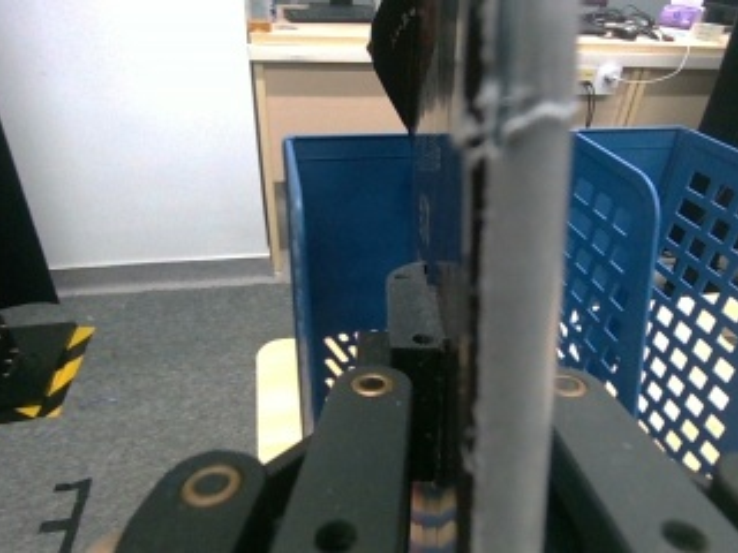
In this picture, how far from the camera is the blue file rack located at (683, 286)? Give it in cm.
Approximately 31.7 cm.
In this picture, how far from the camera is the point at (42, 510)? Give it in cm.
Approximately 100.4 cm.
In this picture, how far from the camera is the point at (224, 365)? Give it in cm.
Approximately 135.1 cm.
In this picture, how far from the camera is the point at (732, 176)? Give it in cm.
Approximately 27.6 cm.
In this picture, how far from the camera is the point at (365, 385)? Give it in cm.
Approximately 7.7 cm.
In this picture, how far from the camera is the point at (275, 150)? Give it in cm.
Approximately 147.4 cm.
